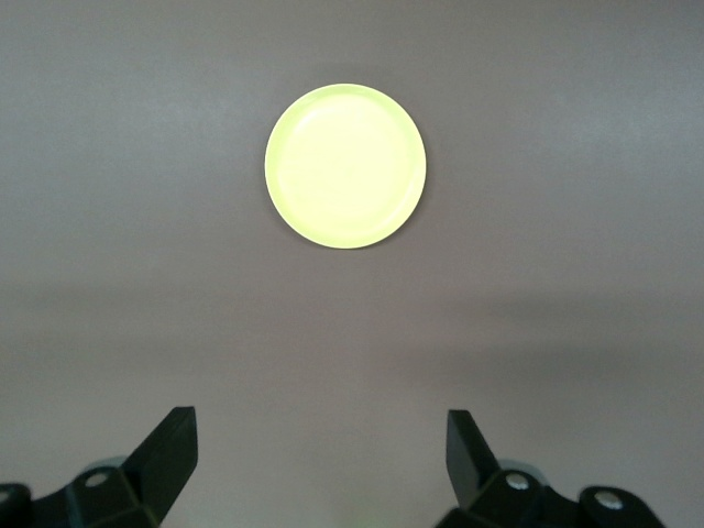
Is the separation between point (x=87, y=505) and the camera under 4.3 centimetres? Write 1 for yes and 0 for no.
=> 0
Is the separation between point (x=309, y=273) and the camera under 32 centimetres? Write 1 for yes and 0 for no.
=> 0
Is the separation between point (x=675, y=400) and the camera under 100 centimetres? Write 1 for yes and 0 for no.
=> 1
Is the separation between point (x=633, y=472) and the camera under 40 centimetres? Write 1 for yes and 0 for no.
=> 0
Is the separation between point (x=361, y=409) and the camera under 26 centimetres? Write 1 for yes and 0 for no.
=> 0
